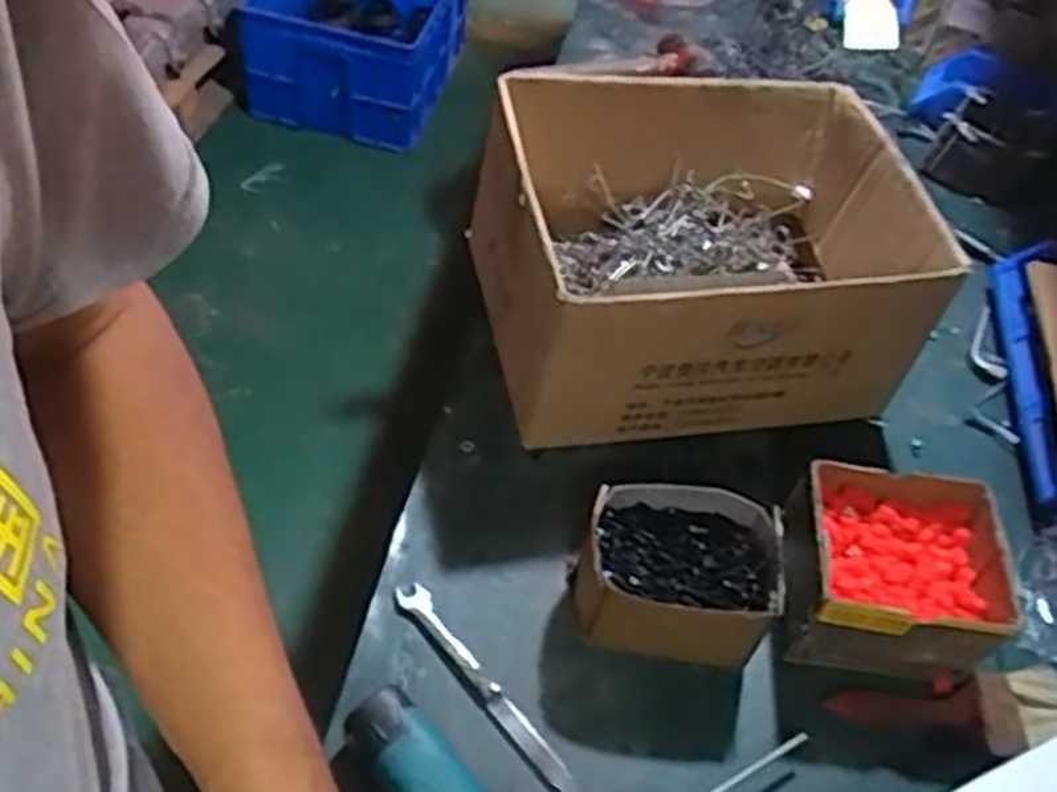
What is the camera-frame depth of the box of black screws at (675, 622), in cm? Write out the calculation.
Edge pixels: (572, 586), (785, 587)
Real size across the line of sight ≈ 16.8 cm
Size in the image = √((785 - 572)² + (587 - 586)²) = 213 px
Focal length ≈ 990 px
Depth = focal length · real size / size in the image = 990 · 16.8 / 213 = 78.1 cm
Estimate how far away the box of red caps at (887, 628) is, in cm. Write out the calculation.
Edge pixels: (784, 572), (1015, 574)
Real size across the line of sight ≈ 18.6 cm
Size in the image = √((1015 - 784)² + (574 - 572)²) = 231 px
Depth = focal length · real size / size in the image = 990 · 18.6 / 231 = 79.7 cm
